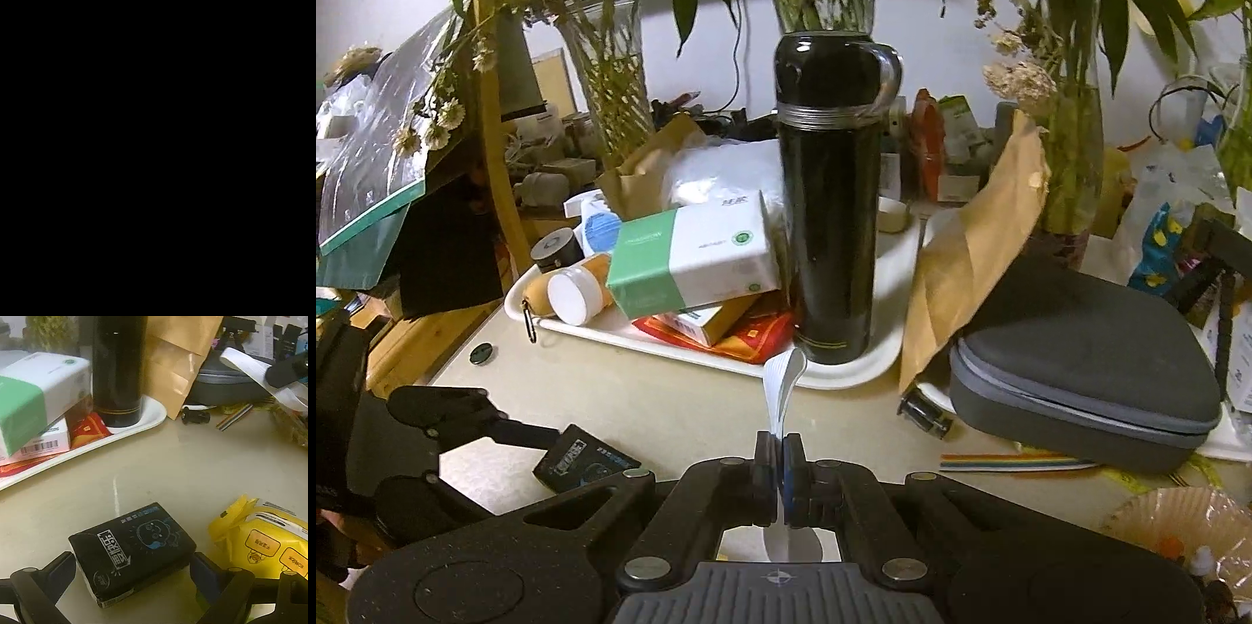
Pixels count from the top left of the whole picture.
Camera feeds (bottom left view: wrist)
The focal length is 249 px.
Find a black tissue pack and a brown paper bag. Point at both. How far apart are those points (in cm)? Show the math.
Black tissue pack: pixel (132, 549), depth ≈ 14.2 cm
Brown paper bag: pixel (179, 342), depth ≈ 29.3 cm
Difference across the image ≈ 25.5 cm
Depth difference = 29.3 - 14.2 = 15.1 cm
Straight-line distance = √(difference across the image² + depth difference²) = √(25.5² + 15.1²) = 29.6 cm
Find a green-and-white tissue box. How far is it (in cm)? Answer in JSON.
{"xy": [18, 399], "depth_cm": 18.3}
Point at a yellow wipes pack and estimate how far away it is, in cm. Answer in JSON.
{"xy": [301, 554], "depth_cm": 11.5}
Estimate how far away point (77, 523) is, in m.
0.198
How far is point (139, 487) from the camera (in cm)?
23.1
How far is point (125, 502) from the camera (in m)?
0.216
